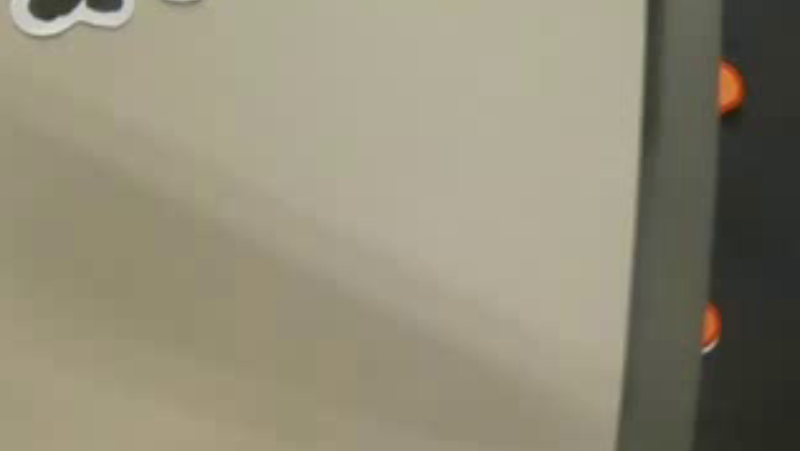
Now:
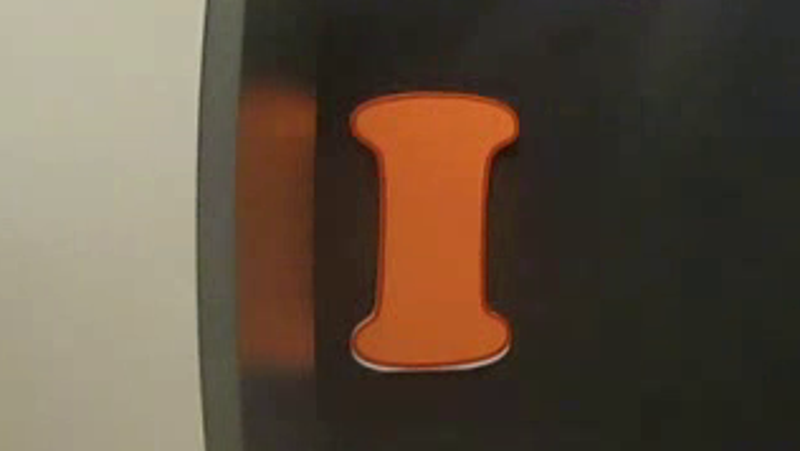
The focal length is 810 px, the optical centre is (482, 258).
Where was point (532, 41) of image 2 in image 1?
[756, 1]
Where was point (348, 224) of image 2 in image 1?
hidden
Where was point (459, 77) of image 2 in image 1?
hidden
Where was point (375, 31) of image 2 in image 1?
out of view
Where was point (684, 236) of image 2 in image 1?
out of view
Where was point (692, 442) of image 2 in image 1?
out of view
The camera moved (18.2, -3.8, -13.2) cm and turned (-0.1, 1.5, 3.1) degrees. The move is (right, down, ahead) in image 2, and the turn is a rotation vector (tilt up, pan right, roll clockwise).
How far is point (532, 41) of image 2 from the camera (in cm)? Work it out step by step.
Same point in image 1: (756, 1)
Lens distortion: too large to triangulate
Depth ≈ 88.4 cm
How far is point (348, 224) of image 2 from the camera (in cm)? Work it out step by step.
Same point in image 1: hidden, so can't triangulate
Depth ≈ 84.4 cm
